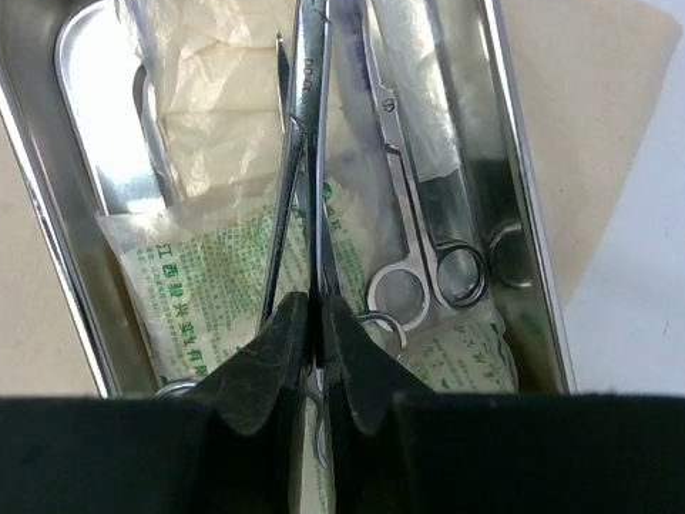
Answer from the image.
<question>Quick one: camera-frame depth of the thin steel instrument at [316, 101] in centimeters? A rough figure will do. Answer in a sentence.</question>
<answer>The range from the camera to the thin steel instrument at [316, 101] is 12cm.</answer>
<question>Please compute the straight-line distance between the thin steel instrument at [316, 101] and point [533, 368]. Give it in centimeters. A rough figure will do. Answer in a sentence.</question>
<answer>The distance of the thin steel instrument at [316, 101] from point [533, 368] is about 15cm.</answer>
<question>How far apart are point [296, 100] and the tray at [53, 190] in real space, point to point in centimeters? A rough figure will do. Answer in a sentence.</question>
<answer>A string stretched from point [296, 100] to the tray at [53, 190] would measure 9cm.</answer>
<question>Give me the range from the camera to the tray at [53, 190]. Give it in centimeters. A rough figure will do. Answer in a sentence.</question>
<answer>Measured from the camera, the tray at [53, 190] is 16cm away.</answer>
